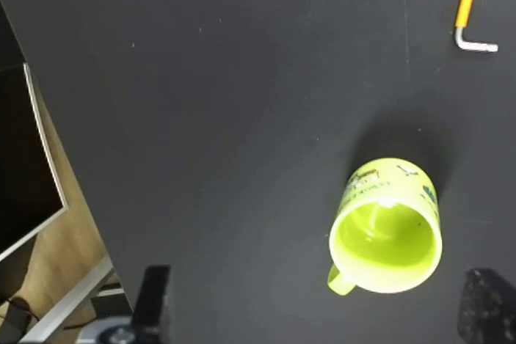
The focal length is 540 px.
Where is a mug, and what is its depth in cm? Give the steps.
Position in the image: (387, 240)
Edges: (385, 158), (385, 293)
Size in pixels = 293 - 158 = 135 px
True size: about 12.3 cm
Depth = focal length * true size / size in pixels = 540 * 12.3 / 135 = 49.2 cm
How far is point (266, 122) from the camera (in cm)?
52.1
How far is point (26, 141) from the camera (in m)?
1.444
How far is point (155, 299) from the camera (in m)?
0.135
